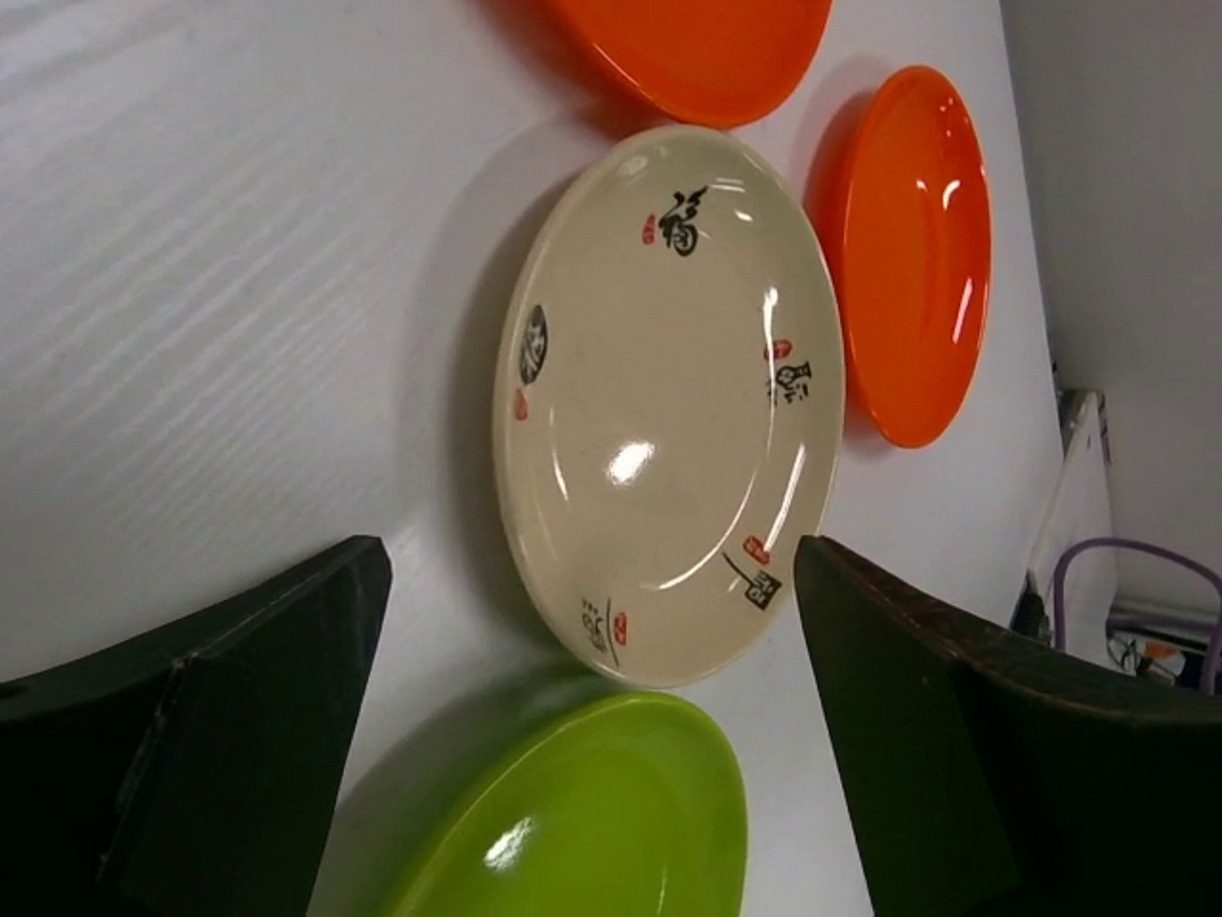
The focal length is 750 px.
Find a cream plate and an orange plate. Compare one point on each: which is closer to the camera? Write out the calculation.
Cream plate: at (669, 415), depth ≈ 21.5 cm
Orange plate: at (905, 237), depth ≈ 30.7 cm
Depths: 21.5 < 30.7
Closer to the camera: cream plate
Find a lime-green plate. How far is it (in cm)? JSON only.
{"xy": [613, 816], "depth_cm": 20.9}
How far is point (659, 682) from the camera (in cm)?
20.4
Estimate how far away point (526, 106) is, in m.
0.169
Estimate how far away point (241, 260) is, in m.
0.128
